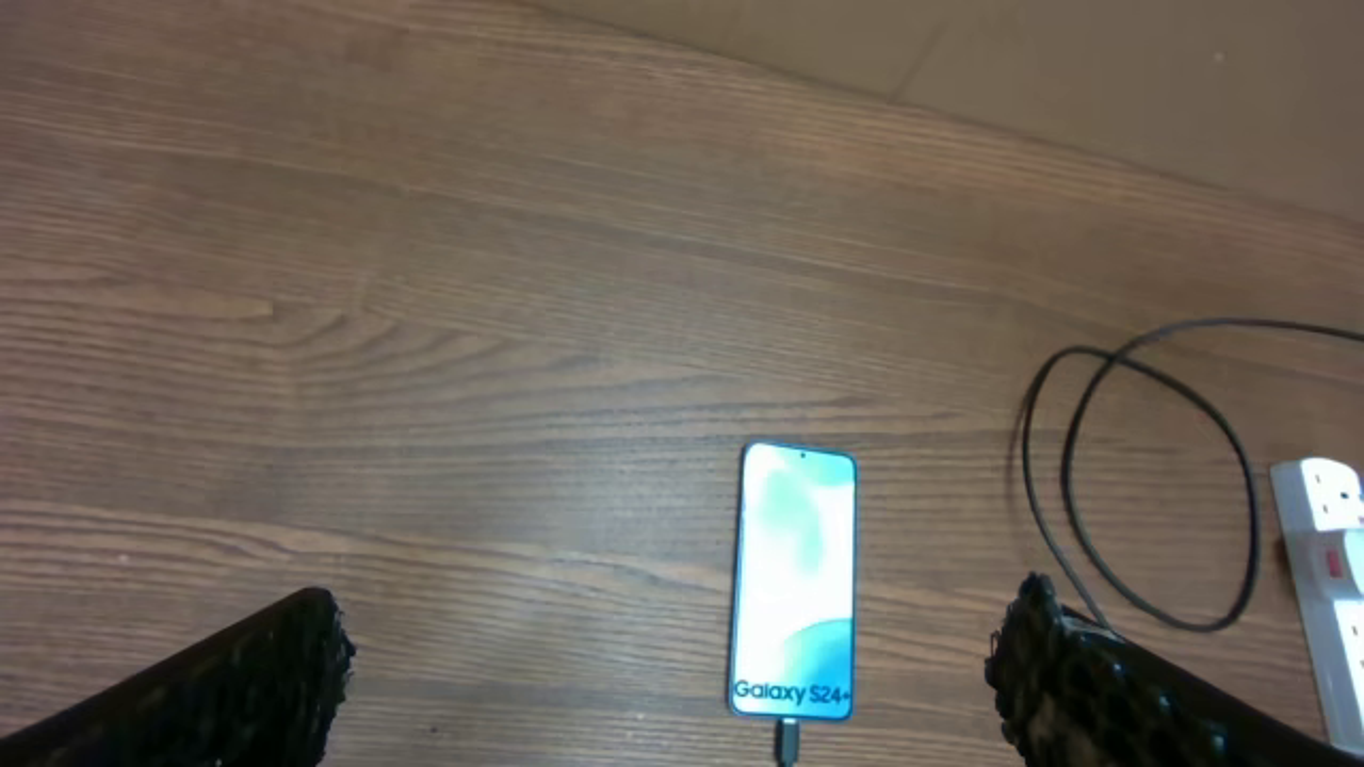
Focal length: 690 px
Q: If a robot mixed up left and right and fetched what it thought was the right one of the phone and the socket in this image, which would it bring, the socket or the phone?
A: the phone
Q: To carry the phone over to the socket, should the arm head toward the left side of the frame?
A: no
